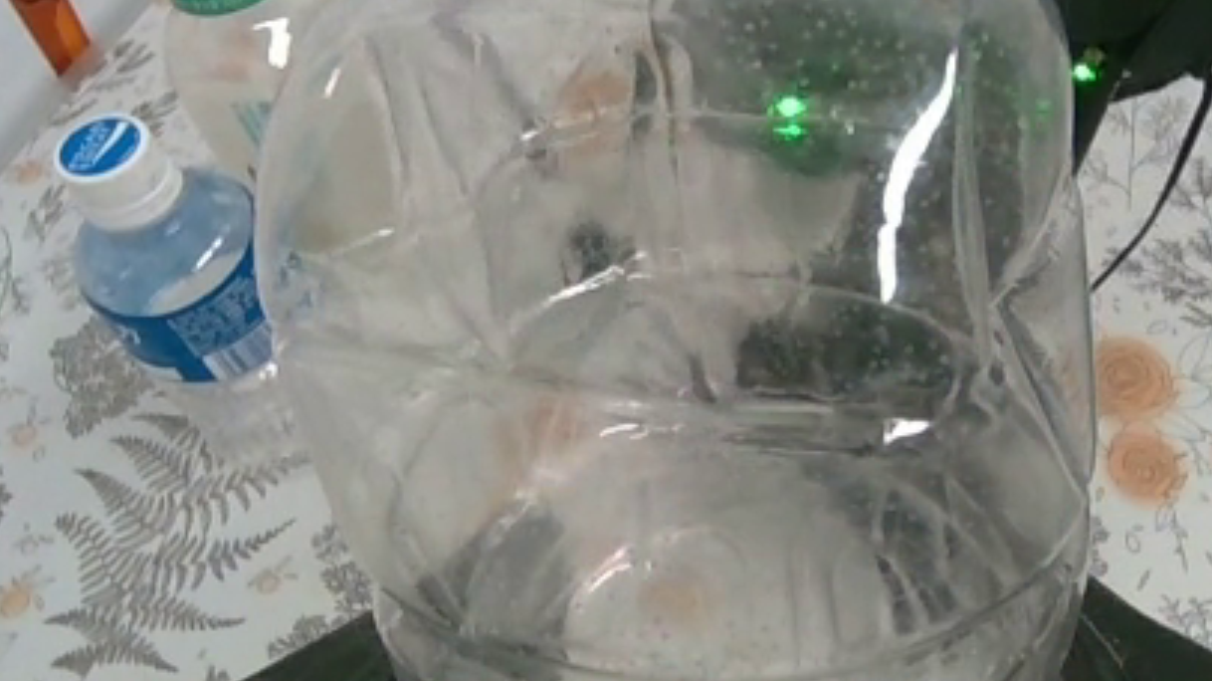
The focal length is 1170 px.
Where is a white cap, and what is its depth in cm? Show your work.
Location: (120, 180)
Endpoints: (78, 126), (153, 220)
Size in the image = √((153 - 78)² + (220 - 126)²) = 120 px
Actual size ≈ 3.5 cm
Depth = focal length × actual size / size in the image = 1170 × 3.5 / 120 = 34.1 cm
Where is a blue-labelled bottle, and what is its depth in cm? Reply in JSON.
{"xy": [165, 243], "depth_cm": 37.4}
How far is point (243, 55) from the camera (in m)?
0.419
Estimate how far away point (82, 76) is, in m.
0.641
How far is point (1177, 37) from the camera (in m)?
0.274
